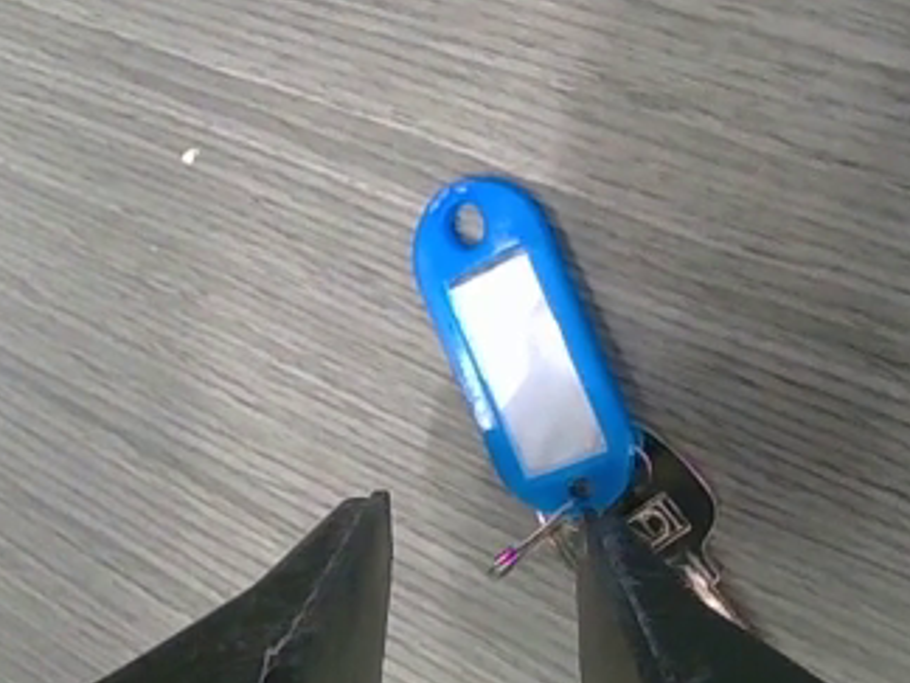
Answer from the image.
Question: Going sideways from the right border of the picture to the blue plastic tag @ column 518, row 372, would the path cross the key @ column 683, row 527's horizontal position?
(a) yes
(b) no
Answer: (a)

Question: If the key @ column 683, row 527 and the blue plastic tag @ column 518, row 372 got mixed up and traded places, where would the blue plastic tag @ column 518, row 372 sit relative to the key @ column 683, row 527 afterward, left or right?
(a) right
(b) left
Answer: (a)

